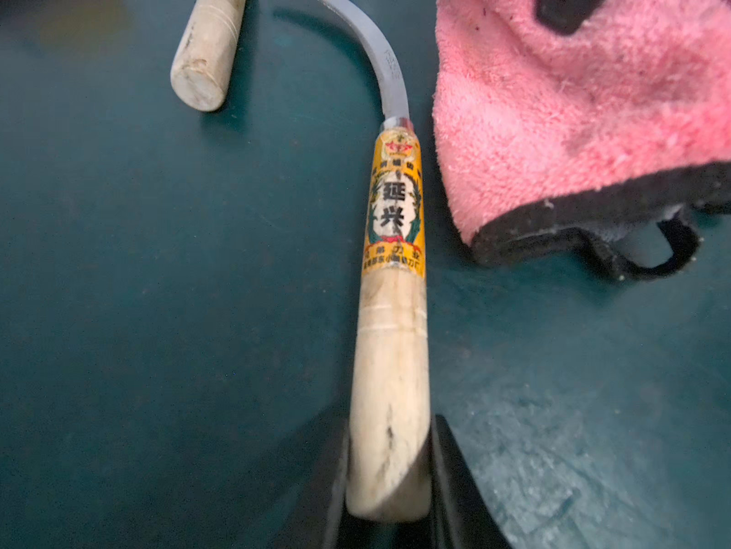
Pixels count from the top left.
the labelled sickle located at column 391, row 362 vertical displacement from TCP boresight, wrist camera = Up by 3.3 centimeters.
